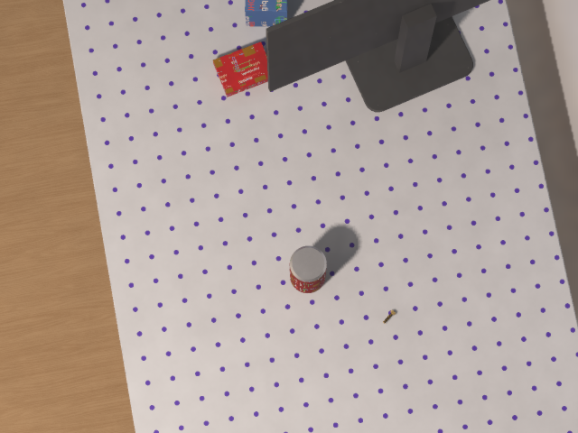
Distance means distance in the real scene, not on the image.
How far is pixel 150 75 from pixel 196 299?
44.0 centimetres

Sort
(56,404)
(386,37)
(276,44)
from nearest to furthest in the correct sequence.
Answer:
1. (276,44)
2. (386,37)
3. (56,404)

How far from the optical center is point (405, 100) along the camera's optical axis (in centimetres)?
357.1

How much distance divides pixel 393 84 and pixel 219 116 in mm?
331

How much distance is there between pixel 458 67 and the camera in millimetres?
3584

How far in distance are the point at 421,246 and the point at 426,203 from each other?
0.083m

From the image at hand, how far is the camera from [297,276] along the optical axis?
3.384 meters

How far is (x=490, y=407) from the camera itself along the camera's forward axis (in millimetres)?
3455

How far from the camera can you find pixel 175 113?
3.575 meters

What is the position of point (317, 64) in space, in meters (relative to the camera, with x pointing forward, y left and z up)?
(3.396, -0.051, 0.271)

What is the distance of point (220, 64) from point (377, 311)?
0.550m

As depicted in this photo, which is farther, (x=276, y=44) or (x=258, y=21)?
(x=258, y=21)

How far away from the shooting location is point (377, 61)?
11.766 ft

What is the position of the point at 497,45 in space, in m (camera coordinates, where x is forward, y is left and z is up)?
(3.603, -0.394, 0.324)

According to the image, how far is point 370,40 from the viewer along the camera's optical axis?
339.1 centimetres

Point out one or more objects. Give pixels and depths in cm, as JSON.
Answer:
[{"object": "monitor", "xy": [374, 47], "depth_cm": 344.5}, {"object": "box", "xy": [242, 69], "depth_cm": 356.8}]

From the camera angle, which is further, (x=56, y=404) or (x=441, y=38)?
(x=56, y=404)

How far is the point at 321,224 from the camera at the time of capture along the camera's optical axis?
3.529m
